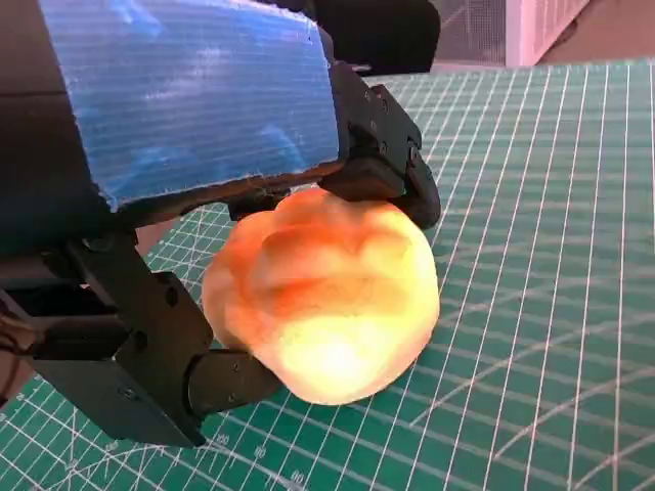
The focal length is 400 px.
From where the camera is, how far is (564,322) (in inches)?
5.19

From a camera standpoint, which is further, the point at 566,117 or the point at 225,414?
the point at 566,117

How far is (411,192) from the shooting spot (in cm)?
12.6

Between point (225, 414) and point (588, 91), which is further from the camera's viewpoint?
point (588, 91)

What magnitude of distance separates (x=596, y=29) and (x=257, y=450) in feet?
6.696

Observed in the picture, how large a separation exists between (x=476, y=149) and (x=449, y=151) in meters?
0.013

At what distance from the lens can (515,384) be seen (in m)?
0.123

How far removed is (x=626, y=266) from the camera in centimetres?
13.9

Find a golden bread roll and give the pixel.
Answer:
(325, 298)

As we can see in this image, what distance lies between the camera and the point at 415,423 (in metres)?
0.124

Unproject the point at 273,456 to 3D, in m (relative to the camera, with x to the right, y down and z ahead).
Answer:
(-0.017, 0.068, 0.129)

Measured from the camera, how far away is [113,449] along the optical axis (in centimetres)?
14.7

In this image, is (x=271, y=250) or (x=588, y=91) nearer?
(x=271, y=250)

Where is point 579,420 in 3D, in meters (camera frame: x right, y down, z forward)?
(0.071, 0.049, 0.112)

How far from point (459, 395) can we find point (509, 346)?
0.024 m

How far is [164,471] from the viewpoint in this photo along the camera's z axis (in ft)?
0.447

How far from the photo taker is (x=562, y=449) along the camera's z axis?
0.108 m

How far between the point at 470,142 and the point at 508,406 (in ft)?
0.461
